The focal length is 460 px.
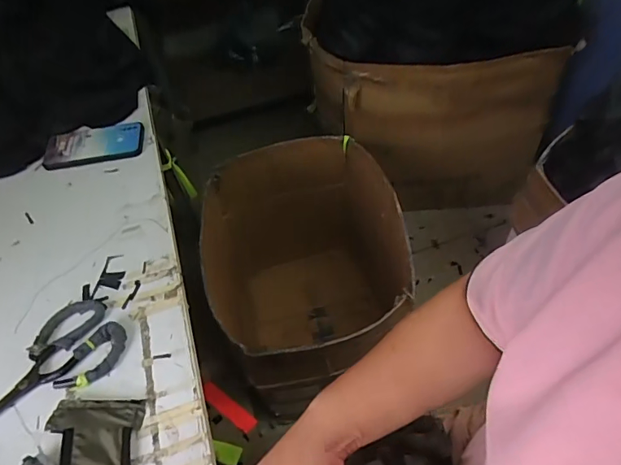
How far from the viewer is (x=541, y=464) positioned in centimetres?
27.1

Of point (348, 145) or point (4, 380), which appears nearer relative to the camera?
point (4, 380)

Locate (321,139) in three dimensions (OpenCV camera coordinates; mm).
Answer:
(26, -227, 1120)

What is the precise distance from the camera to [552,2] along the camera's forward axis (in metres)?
1.092

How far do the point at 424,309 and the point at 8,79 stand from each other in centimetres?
83.1

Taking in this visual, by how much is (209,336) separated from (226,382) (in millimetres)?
123

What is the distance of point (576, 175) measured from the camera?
886mm

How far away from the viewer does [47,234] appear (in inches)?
26.66

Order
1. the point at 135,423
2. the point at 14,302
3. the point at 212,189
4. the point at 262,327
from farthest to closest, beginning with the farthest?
the point at 262,327 → the point at 212,189 → the point at 14,302 → the point at 135,423

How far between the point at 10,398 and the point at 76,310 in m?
0.118

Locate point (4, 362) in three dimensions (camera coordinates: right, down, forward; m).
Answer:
(-0.373, 0.158, 0.561)

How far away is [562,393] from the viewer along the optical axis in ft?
0.874

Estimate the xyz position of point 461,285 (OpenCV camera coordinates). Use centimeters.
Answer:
(14.6, 5.2, 44.6)

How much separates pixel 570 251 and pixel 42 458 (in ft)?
1.734

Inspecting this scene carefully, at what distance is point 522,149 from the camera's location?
1.371m

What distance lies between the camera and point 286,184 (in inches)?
46.93

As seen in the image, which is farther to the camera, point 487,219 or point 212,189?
point 487,219

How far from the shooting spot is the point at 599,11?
1079 millimetres

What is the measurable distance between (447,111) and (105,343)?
97.3 centimetres

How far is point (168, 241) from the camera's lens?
2.140ft

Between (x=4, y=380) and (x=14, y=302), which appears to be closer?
(x=4, y=380)

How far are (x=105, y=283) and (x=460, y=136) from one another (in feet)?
3.277

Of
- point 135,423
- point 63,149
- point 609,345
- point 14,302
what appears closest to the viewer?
point 609,345
